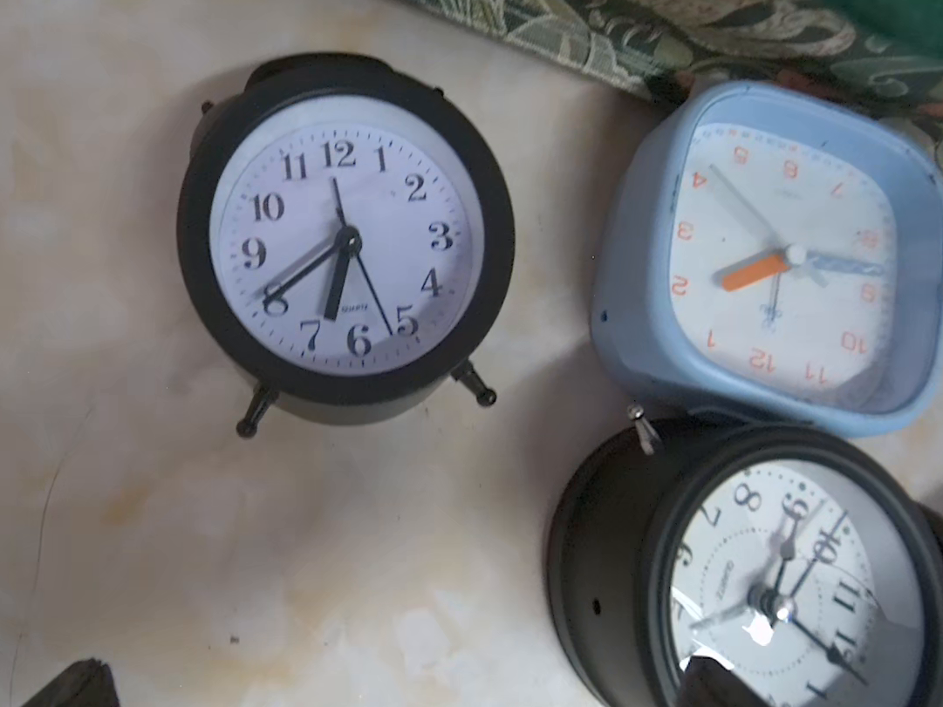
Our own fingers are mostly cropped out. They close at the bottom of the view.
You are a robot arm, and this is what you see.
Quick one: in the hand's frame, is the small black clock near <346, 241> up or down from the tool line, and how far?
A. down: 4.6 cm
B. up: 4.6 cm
B
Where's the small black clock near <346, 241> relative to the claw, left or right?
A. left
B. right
A
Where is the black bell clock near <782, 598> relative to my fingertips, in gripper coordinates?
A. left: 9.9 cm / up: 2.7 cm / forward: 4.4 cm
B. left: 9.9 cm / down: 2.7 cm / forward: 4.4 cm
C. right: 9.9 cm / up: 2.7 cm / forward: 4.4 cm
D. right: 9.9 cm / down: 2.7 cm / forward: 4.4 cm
D
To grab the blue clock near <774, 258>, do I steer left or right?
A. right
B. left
A
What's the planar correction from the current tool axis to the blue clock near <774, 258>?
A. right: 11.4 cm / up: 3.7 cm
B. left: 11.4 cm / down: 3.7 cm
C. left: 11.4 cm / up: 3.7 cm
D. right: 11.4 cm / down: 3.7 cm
A
